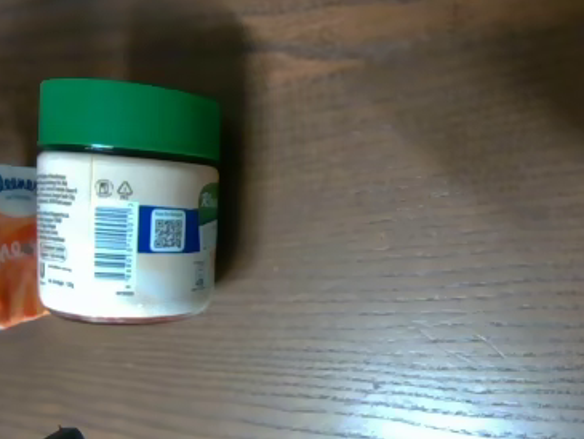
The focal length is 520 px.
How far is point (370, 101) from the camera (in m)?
0.20
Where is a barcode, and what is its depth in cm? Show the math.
Pixel: (114, 218)
Edges: (115, 207), (115, 281)
Size in the image = 281 - 207 = 74 px
True size ~ 2.5 cm
Depth = focal length * true size / size in the image = 520 * 2.5 / 74 = 17.6 cm
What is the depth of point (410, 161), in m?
0.20
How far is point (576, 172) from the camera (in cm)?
18.0
